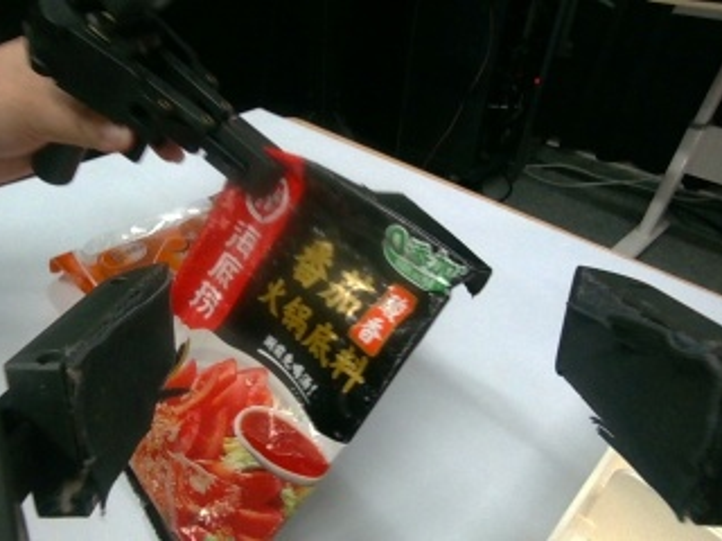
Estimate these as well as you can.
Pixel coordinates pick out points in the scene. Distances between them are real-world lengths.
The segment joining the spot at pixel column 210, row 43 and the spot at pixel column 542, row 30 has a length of 4 feet.
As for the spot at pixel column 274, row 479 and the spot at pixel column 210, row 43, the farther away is the spot at pixel column 210, row 43.
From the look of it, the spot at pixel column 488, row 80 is 5 feet from the camera.
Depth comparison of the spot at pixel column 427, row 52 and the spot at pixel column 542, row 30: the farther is the spot at pixel column 542, row 30.
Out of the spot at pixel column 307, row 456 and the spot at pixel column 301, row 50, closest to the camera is the spot at pixel column 307, row 456.
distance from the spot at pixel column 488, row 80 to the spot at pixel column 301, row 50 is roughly 2 feet
